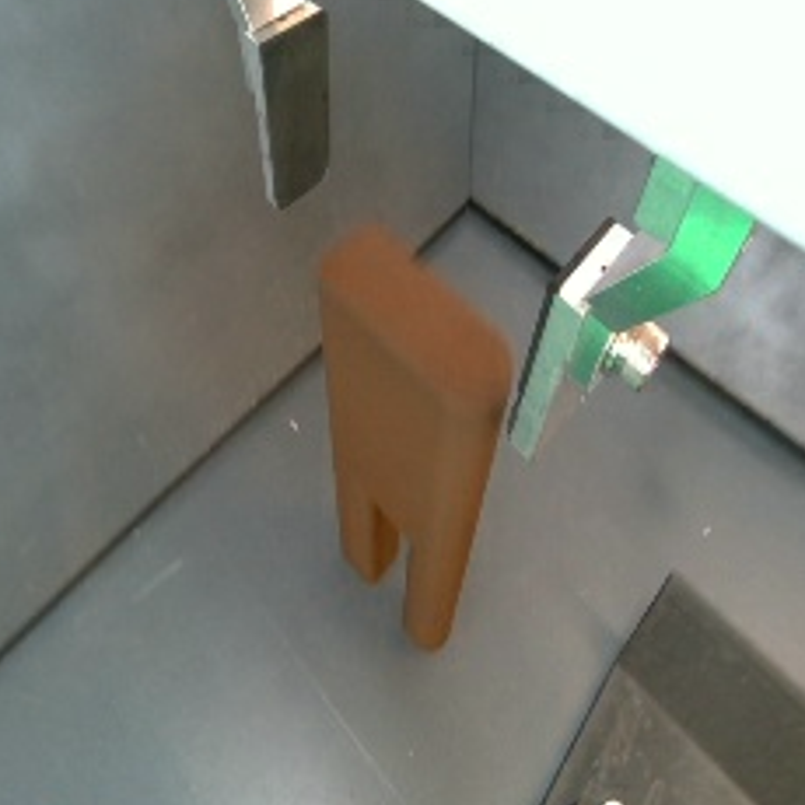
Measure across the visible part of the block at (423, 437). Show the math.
True span ≈ 14.8 cm
Edge pixels: (407, 250), (442, 643)
Apparent span = √((442 − 407)² + (643 − 250)²) = 395 px
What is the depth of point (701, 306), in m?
0.323
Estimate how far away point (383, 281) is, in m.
0.161
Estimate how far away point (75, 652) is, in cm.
26.2
